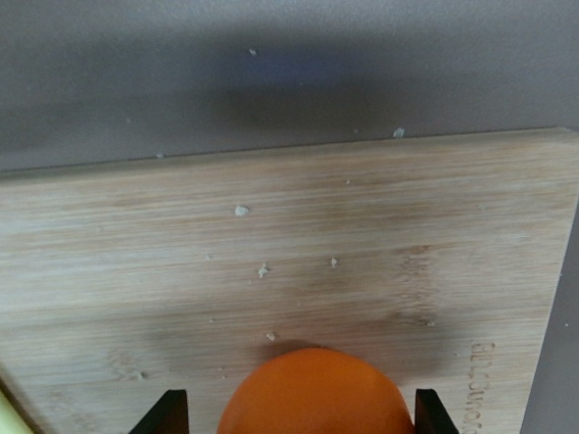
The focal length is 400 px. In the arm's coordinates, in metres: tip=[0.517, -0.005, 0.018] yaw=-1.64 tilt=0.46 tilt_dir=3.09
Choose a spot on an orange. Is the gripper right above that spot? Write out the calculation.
Orange: pixel (314, 423)
Where the gripper would land: (303, 379)
Gap right in the image ~ 0.006 m
Gap up in the image ~ 0.025 m (as if seen from straight overhead; perspective puts the point's pixel below the landing spot)
Image right, in the arm's axes = (cos(yaw), sin(yaw)) = (cos(-1.64), sin(-1.64)) = (-0.069, -0.998)
Image up, in the arm's axes = (-sin(yaw), cos(yaw)) = (0.998, -0.069)
Move = gap right * image right + gap up * image up = 0.006 * (-0.069, -0.998) + 0.025 * (0.998, -0.069) = (0.025, -0.008) m
Goal = tip + move = (0.517, -0.005) + (0.025, -0.008) = (0.542, -0.013) m
Distance to move = sqrt(0.025**2 + (-0.008)**2) = 0.026 m
Lined up (within 0.02 m)? 0.026 >= 0.02, so no
